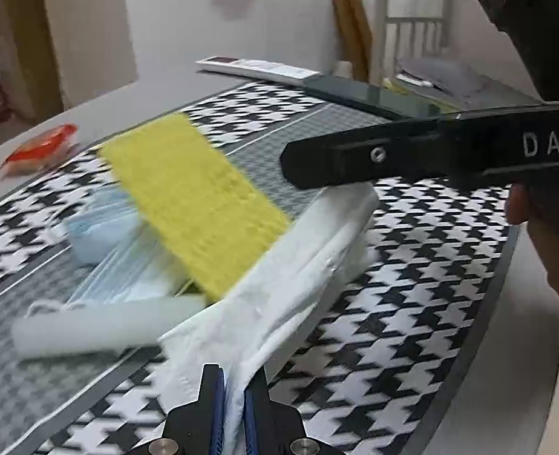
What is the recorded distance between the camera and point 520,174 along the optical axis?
0.083 meters

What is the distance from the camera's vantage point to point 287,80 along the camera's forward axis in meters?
0.468

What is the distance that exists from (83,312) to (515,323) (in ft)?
0.790

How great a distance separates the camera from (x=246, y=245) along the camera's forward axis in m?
0.189

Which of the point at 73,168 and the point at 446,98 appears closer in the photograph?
the point at 73,168

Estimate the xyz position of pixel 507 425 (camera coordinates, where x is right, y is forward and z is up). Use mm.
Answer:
(115, 138, -89)

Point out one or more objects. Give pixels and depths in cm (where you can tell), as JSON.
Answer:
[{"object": "yellow foam net sleeve", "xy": [193, 203]}, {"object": "pale foam roll", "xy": [102, 330], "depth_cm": 15.7}, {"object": "houndstooth tablecloth", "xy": [398, 318], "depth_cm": 18.8}]

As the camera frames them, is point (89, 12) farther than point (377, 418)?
Yes

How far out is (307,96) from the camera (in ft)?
1.457

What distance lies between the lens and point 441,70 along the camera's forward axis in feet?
4.726

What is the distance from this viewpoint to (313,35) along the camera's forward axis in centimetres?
196.9

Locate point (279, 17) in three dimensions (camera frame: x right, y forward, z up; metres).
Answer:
(0.031, 1.694, 1.079)

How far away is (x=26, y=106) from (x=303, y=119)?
9.526 ft

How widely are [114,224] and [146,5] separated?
1.307 meters

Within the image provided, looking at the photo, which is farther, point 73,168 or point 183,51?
point 183,51

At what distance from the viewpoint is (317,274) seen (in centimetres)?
13.1

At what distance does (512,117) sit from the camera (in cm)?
8.2

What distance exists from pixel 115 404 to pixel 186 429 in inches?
3.49
